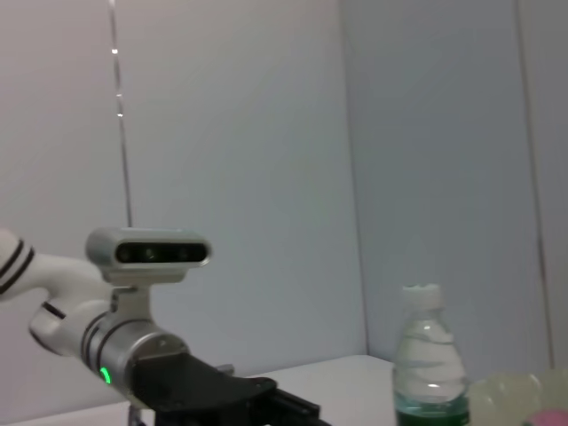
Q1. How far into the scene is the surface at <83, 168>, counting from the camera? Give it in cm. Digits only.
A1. 78.7

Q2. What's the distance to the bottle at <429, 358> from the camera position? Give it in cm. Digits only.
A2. 41.8

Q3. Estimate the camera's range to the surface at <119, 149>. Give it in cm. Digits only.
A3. 80.8

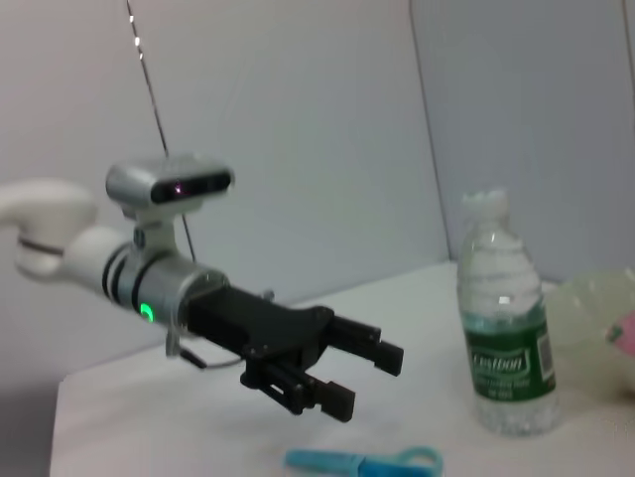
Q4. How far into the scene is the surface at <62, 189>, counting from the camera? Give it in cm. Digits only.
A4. 50.5

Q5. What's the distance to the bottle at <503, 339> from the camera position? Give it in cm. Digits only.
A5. 41.7

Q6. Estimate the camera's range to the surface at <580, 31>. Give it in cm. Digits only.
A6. 61.1

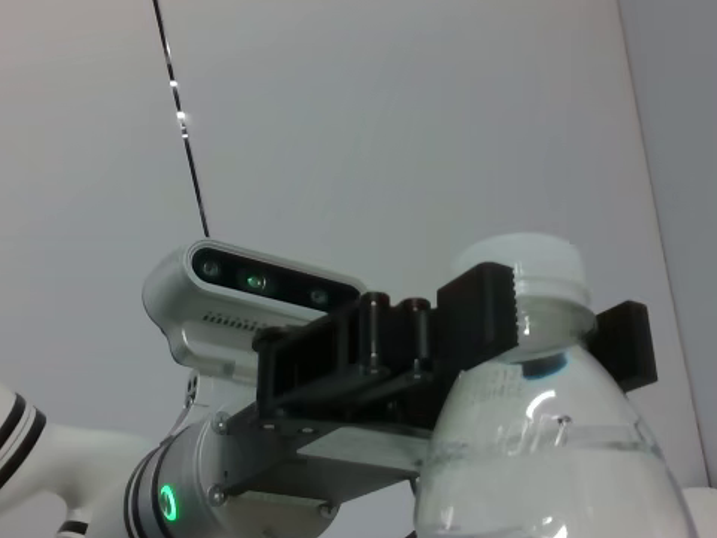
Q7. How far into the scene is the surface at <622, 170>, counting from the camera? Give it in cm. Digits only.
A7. 81.5

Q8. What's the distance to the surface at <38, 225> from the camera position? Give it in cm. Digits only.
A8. 70.7

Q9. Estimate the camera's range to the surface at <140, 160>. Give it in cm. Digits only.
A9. 72.5

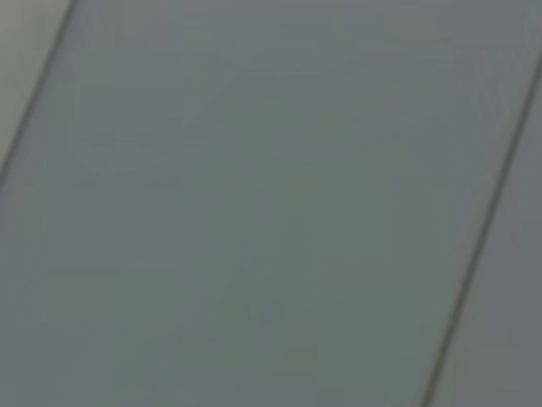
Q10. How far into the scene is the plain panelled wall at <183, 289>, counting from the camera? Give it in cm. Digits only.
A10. 61.2

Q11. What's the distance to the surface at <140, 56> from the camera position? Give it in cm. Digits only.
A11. 71.5

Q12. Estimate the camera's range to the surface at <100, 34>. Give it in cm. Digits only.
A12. 75.3

